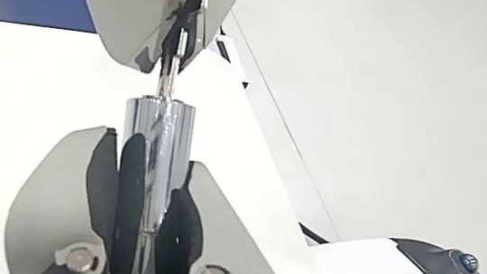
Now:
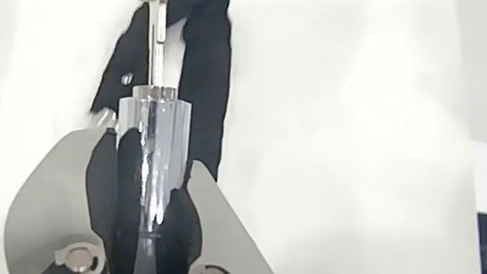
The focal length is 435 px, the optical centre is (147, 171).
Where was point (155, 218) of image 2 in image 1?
moved
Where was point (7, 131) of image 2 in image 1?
out of view
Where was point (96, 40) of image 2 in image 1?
out of view
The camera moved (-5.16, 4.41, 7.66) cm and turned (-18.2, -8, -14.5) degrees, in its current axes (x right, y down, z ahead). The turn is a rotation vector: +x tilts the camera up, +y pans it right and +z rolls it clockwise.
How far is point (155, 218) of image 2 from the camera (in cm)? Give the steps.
Same point in image 1: it moved, so can't triangulate
Depth ≈ 10.8 cm
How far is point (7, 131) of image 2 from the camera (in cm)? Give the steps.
Same point in image 1: out of view, so can't triangulate
Depth ≈ 25.6 cm
